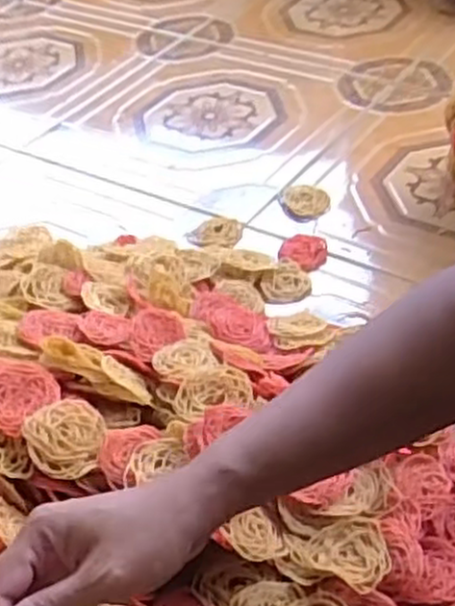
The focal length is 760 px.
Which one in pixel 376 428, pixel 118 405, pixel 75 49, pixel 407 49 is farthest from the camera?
pixel 75 49

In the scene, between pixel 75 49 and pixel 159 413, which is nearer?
pixel 159 413

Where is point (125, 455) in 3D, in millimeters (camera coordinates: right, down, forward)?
(-76, 114, 558)

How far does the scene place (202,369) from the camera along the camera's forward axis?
2.100 ft

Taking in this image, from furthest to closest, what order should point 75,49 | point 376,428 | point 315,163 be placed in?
point 75,49 > point 315,163 > point 376,428

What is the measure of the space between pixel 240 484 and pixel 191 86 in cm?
95.1

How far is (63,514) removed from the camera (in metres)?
0.381

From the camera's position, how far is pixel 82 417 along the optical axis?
1.850 feet

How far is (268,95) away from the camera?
1187 millimetres

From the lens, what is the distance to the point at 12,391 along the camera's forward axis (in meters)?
0.573

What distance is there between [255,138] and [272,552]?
0.722m

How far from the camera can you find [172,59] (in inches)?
52.64

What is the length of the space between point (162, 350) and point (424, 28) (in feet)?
2.895

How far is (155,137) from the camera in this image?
1.135 metres

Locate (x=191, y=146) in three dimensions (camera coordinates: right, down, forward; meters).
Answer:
(-0.048, -0.215, 1.117)

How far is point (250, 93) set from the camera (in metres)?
1.198

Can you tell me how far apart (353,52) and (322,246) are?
50.8 centimetres

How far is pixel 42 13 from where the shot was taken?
152.7cm

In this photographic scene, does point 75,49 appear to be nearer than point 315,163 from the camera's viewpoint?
No

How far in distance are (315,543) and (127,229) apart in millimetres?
556

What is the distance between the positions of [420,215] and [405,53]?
430 mm

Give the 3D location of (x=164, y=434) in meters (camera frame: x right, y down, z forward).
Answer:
(-0.049, 0.102, 0.578)
